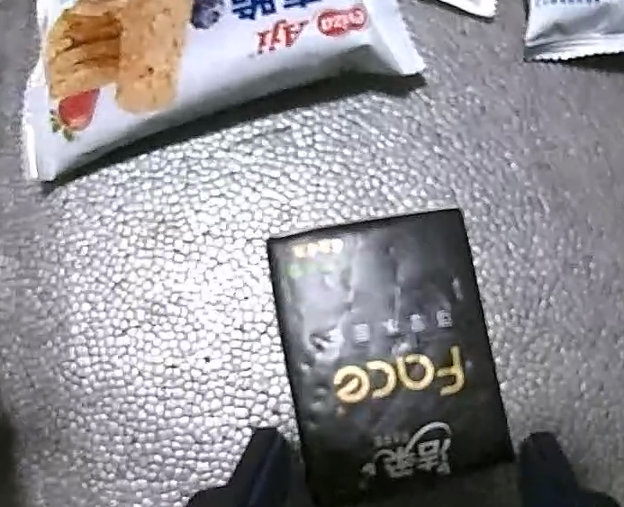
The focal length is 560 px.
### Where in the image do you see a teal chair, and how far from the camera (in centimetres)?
The camera can't see the teal chair from here.

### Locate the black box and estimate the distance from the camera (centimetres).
<389, 352>, 13cm

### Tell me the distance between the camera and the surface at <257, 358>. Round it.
The depth of the surface at <257, 358> is 14cm.

